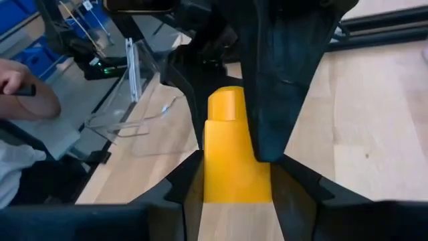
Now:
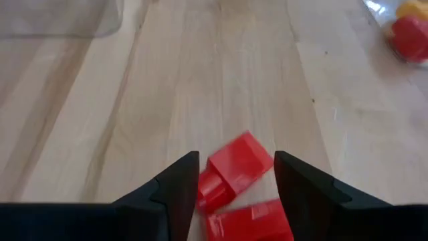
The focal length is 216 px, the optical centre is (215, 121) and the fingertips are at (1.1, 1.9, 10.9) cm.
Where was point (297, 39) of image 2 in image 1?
[336, 141]
